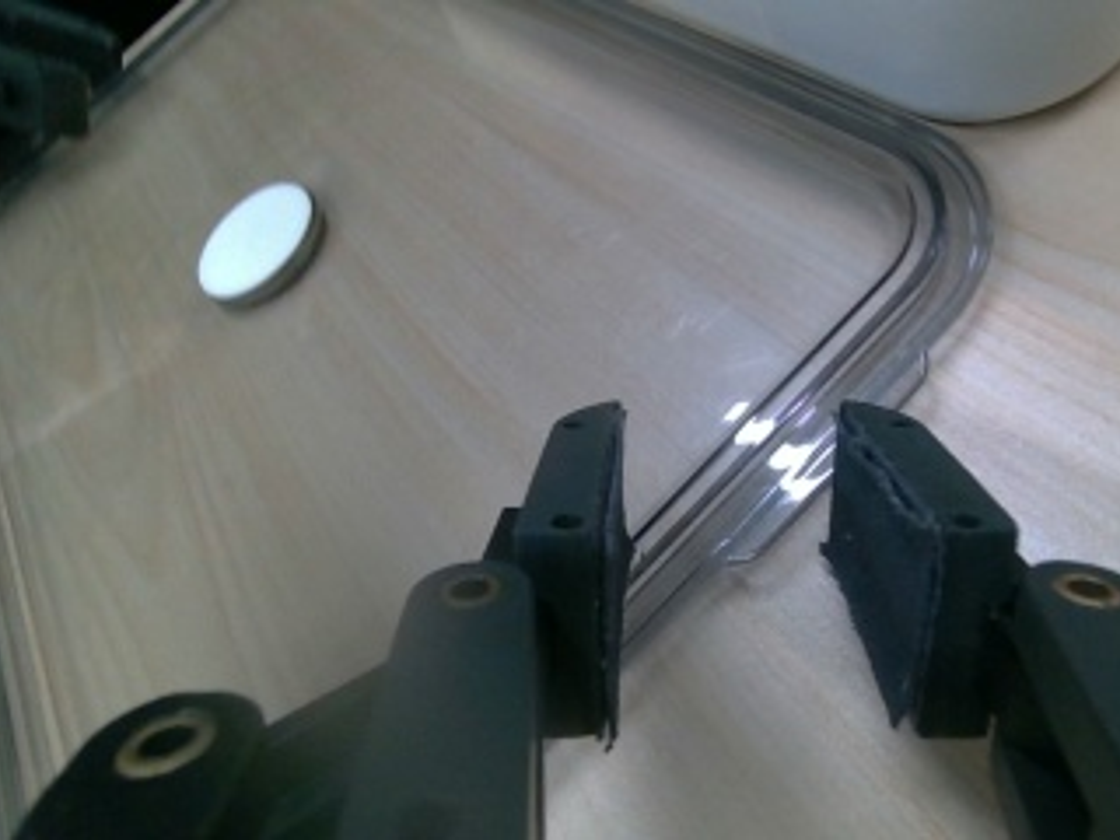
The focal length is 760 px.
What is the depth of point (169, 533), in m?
0.164
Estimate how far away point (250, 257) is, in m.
0.191
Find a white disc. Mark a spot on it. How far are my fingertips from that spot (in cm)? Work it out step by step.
Where the fingertips would meet: pixel (723, 461), depth ≈ 11.2 cm
White disc: pixel (260, 243), depth ≈ 19.2 cm
Forward = object depth − fingertip depth = 19.2 − 11.2 = 8.0 cm
Right of the fingertips ≈ -11.1 cm
Down from the fingertips ≈ -5.1 cm
Distance = √(forward² + right² + down²) = √(8.0² + (-11.1)² + (-5.1)²) = 14.6 cm
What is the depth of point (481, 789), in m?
0.050
